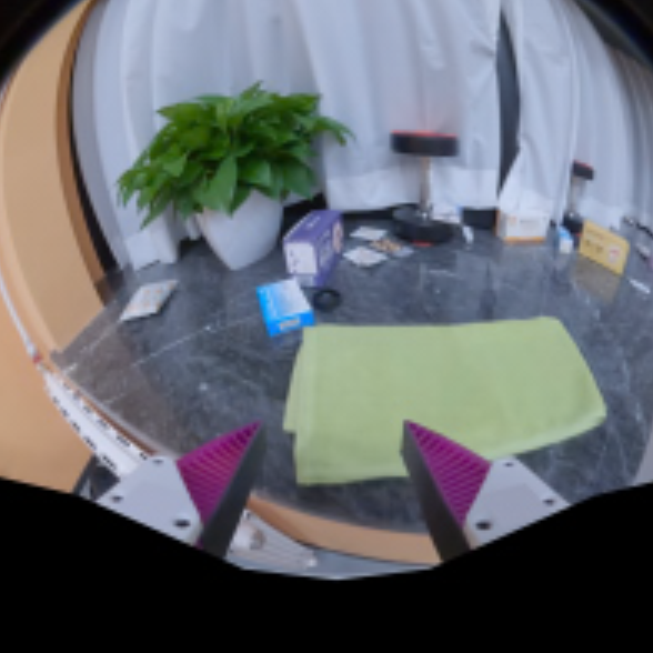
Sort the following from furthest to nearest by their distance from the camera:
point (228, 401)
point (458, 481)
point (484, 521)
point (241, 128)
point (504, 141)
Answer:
point (504, 141)
point (241, 128)
point (228, 401)
point (458, 481)
point (484, 521)

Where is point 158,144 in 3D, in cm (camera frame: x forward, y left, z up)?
(42.3, 34.4, 35.8)

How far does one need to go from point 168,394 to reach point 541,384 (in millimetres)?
494

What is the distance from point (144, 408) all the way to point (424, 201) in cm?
71.9

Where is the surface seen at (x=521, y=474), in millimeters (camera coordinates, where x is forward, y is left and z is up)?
(82, -74, -58)

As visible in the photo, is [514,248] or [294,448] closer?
[294,448]

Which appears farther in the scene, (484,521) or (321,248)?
(321,248)

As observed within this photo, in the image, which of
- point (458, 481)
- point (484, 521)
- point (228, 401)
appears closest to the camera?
point (484, 521)

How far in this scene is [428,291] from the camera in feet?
1.62

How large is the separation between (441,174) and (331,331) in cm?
56.2

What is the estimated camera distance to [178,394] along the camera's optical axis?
1.195 ft

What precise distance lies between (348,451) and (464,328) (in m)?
0.23

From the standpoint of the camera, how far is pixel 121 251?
0.71 meters

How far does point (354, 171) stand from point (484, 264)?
0.39 metres

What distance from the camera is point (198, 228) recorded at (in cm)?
76.6

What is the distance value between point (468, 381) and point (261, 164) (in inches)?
18.39

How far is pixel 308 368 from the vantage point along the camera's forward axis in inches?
13.66

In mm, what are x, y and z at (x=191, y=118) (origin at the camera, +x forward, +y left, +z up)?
(364, 239, 356)

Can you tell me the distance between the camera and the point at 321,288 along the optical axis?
53.4cm

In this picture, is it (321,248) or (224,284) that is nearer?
(321,248)

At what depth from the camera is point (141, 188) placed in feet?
1.34

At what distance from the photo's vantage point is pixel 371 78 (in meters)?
0.47

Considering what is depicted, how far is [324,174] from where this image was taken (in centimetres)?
65.8
